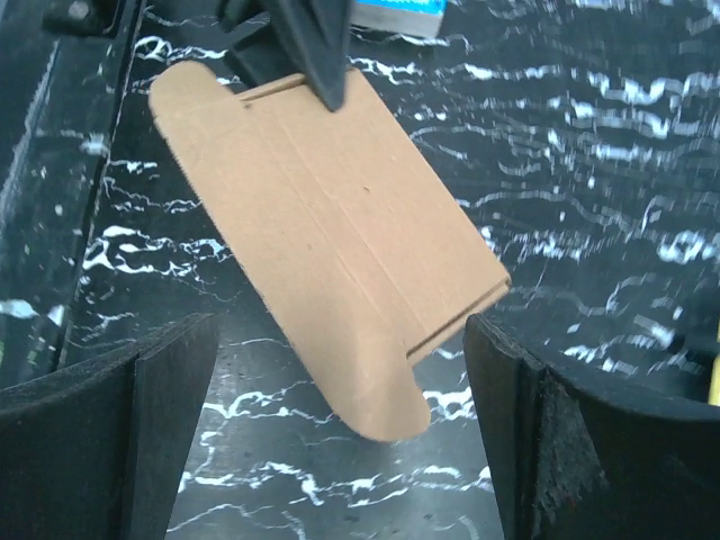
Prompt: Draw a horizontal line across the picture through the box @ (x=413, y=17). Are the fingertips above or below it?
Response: below

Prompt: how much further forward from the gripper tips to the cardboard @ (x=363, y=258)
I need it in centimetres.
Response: ~8.0 cm

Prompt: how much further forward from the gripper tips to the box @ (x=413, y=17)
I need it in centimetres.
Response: ~38.9 cm

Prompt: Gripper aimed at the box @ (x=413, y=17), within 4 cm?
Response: nope

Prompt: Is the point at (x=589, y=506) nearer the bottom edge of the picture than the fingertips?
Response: yep

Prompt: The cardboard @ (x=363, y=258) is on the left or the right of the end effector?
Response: right

